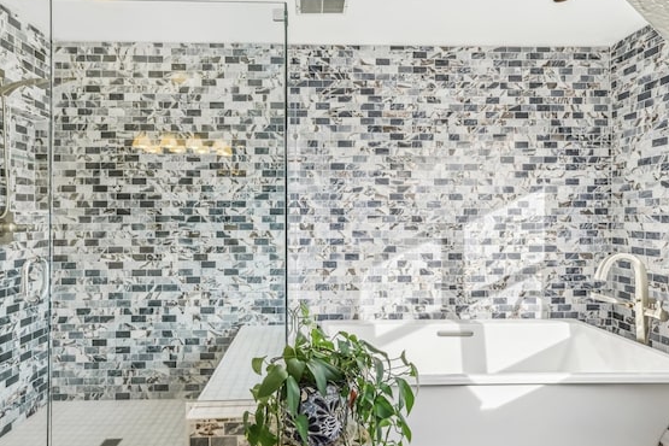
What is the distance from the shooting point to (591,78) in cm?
318

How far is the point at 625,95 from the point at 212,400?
125 inches

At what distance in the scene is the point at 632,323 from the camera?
298 centimetres

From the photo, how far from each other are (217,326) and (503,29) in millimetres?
2469

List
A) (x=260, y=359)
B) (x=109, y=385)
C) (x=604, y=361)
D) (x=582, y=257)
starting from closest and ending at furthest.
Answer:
(x=260, y=359), (x=109, y=385), (x=604, y=361), (x=582, y=257)

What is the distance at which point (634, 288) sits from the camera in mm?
2947

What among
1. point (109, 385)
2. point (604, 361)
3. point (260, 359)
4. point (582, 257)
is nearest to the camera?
point (260, 359)

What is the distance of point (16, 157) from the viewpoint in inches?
75.0

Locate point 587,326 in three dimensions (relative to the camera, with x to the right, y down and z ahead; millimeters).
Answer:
(1669, 680, 2990)

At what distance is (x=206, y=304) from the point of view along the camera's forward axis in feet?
6.24

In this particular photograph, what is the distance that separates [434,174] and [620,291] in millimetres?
1471

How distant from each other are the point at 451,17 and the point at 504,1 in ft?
1.00

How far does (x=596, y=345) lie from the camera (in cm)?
282

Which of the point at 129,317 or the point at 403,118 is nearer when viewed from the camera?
the point at 129,317

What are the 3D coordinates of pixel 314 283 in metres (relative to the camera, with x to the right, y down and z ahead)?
(-0.14, 0.42, 3.08)

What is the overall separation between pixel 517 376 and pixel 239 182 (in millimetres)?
1542

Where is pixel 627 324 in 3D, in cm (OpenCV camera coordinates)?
(196, 68, 304)

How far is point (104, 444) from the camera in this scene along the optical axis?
1.82 m

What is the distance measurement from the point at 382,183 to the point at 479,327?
1.16 m

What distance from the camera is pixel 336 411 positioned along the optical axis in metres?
1.24

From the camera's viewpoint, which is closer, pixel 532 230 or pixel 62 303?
pixel 62 303

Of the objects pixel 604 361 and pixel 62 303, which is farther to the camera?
pixel 604 361

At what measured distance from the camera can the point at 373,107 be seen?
3.09 meters
